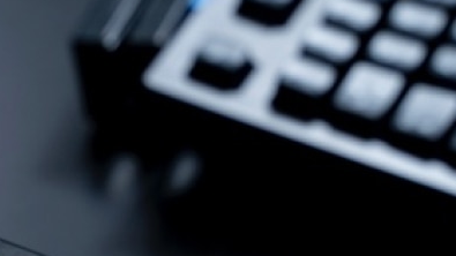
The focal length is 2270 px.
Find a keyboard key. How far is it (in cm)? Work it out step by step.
Position in the image: (368, 91)
Edge pixels: (334, 104), (404, 78)
Apparent size = √((404 - 334)² + (104 - 78)²) = 75 px
Real size ≈ 1.9 cm
Depth = focal length × real size / apparent size = 2270 × 1.9 / 75 = 57.5 cm
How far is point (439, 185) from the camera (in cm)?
56.9
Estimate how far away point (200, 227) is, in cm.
59.4
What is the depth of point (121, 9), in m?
0.613
